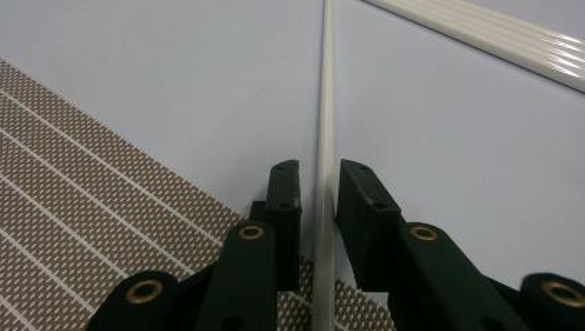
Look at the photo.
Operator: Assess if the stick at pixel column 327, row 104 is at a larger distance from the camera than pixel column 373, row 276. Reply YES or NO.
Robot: YES
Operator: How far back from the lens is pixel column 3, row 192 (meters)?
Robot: about 0.112m
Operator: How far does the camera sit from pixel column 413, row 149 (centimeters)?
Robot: about 12.9cm
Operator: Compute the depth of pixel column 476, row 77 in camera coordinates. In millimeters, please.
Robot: about 152mm
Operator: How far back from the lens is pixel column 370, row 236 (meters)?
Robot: about 0.072m
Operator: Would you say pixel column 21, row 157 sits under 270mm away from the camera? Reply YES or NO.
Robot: YES
